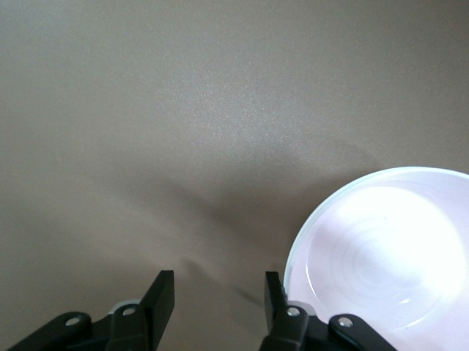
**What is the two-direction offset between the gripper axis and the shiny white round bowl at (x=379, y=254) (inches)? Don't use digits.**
Right four inches, up one inch.

